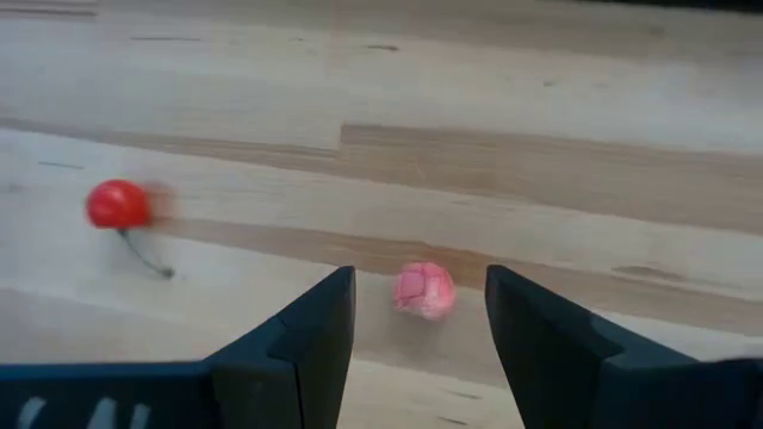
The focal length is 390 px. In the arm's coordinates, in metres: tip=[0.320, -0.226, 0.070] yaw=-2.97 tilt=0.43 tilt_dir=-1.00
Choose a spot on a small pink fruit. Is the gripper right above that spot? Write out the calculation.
Small pink fruit: pixel (425, 290)
Going straight down, the gripper lands at: (437, 261)
Offset right in the picture ≈ -0.004 m
Offset up in the picture ≈ -0.011 m
Picture right, in the arm's axes = (cos(yaw), sin(yaw)) = (cos(-2.97), sin(-2.97)) = (-0.985, -0.171)
Picture up, in the arm's axes = (-sin(yaw), cos(yaw)) = (0.171, -0.985)
Move = offset right × picture right + offset up × picture up = -0.004 × (-0.985, -0.171) + (-0.011) × (0.171, -0.985) = (0.002, 0.012) m
Goal = tip + move = (0.320, -0.226) + (0.002, 0.012) = (0.322, -0.214) m
Length of the move = √(0.002² + 0.012²) = 0.012 m
Lined up (within 0.02 m)? 0.012 < 0.02, so yes
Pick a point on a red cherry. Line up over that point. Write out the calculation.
Red cherry: pixel (117, 204)
Going straight down, the gripper lands at: (437, 261)
Offset right in the picture ≈ -0.159 m
Offset up in the picture ≈ 0.027 m
Picture right, in the arm's axes = (cos(yaw), sin(yaw)) = (cos(-2.97), sin(-2.97)) = (-0.985, -0.171)
Picture up, in the arm's axes = (-sin(yaw), cos(yaw)) = (0.171, -0.985)
Move = offset right × picture right + offset up × picture up = -0.159 × (-0.985, -0.171) + 0.027 × (0.171, -0.985) = (0.161, 0.001) m
Goal = tip + move = (0.320, -0.226) + (0.161, 0.001) = (0.481, -0.225) m
Length of the move = √(0.161² + 0.001²) = 0.161 m
Lined up to begin with (within 0.02 m)? 0.161 ≥ 0.02, so no
